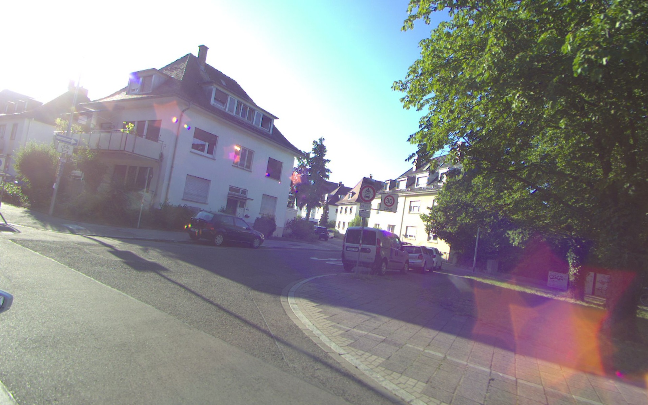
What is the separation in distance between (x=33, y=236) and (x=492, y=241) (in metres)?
27.5

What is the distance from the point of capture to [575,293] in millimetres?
16205

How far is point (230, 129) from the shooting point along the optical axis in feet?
72.0

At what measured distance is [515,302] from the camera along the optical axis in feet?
37.4

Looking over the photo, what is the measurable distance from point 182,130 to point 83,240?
35.5ft

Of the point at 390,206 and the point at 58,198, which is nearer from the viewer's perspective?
the point at 390,206

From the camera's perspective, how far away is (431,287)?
11.6 m

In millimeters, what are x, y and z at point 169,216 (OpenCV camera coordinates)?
(-7822, 256, 16682)

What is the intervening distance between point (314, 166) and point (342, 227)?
33.4 metres

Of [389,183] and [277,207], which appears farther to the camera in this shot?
[389,183]

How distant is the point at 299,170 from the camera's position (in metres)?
33.6

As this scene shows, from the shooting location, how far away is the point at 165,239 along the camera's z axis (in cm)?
1407

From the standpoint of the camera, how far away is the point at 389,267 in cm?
1431

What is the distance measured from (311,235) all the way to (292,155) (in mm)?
6868

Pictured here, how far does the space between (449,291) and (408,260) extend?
5.39 metres

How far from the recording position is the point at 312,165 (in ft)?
110

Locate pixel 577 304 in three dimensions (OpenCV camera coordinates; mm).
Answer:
(11016, 3893, 14551)

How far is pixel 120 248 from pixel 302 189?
24089mm

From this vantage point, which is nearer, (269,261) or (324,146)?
(269,261)

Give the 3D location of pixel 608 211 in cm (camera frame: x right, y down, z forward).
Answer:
(691, -1, 816)

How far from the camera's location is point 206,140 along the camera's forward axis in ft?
67.4

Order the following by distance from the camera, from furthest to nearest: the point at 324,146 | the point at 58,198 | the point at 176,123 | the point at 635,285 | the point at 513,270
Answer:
the point at 324,146 → the point at 513,270 → the point at 176,123 → the point at 58,198 → the point at 635,285

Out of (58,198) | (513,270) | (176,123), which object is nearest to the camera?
(58,198)
